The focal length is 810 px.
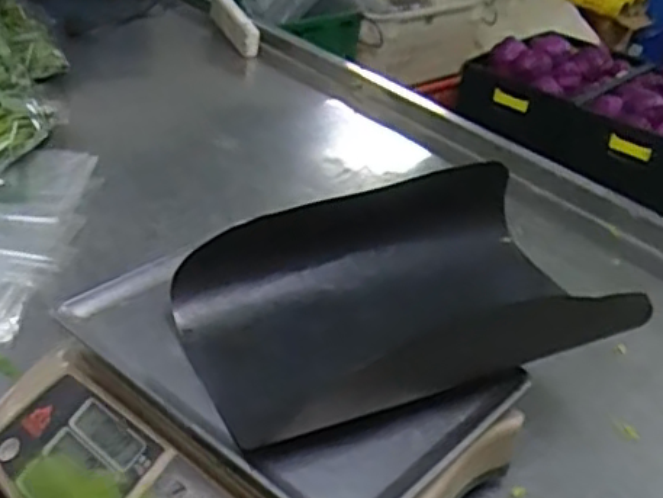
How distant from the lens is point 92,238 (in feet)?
3.209

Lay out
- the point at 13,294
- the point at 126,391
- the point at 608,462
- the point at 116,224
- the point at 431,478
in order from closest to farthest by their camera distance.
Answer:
1. the point at 431,478
2. the point at 126,391
3. the point at 608,462
4. the point at 13,294
5. the point at 116,224

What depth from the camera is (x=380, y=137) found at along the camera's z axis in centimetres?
130.8

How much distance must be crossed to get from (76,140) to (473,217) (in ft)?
2.085

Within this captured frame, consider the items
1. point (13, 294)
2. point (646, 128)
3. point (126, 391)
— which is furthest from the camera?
point (646, 128)

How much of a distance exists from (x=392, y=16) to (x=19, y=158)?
1786 mm

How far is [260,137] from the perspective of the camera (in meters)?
1.284

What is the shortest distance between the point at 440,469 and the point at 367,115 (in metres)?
0.873

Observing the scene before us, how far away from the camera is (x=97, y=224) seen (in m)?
0.992

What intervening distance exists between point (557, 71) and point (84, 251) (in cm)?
200.2

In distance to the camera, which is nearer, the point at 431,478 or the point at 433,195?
the point at 431,478

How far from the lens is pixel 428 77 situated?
2853 mm

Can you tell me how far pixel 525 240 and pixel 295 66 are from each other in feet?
2.312

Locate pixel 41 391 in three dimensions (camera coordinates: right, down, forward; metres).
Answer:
(-0.244, 0.120, 0.673)

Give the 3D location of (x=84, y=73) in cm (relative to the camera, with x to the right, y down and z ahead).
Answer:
(-46.2, -32.9, 150.6)

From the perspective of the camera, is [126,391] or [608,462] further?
[608,462]

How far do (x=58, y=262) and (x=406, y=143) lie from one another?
2.047 feet

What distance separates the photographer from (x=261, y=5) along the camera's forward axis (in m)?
2.515

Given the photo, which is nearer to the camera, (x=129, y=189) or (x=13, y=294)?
(x=13, y=294)

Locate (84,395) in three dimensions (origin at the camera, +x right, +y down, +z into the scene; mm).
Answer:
(-203, 121, 661)

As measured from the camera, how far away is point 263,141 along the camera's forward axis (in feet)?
4.163

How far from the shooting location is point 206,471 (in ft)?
1.916

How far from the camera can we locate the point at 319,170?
1.216 metres
